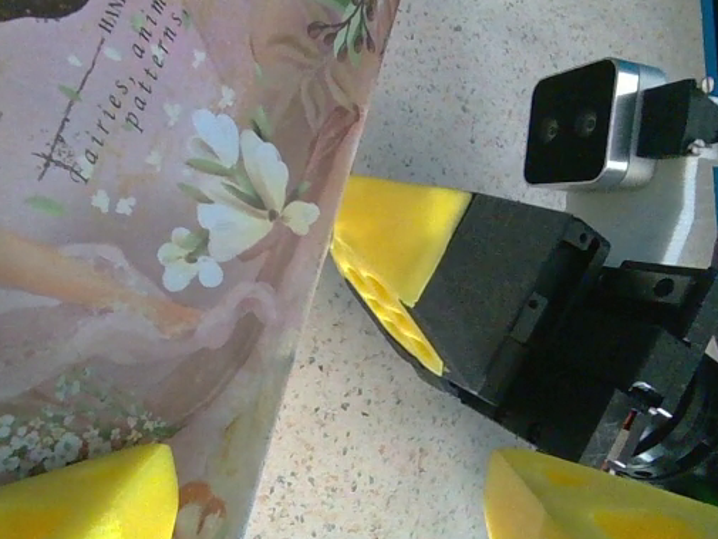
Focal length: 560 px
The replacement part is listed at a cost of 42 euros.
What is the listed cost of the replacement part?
The listed cost of the replacement part is 42 euros.
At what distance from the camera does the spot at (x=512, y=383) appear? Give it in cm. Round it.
approx. 17 cm
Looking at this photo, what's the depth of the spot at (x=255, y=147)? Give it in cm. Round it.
approx. 11 cm
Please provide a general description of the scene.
A pinkish item printed with white flowers and lettering occupies the left side of the view, above a pale tabletop. On the right is a black mechanical assembly with a yellow tip, alongside a small silver and black device. Two yellow gripper fingers are visible along the bottom edge.
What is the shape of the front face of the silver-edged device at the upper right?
The front face is a square with rounded corners.
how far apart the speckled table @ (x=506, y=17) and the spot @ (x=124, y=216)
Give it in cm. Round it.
approx. 31 cm
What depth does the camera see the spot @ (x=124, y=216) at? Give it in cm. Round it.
approx. 9 cm
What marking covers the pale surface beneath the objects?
Small dark and brownish speckles.
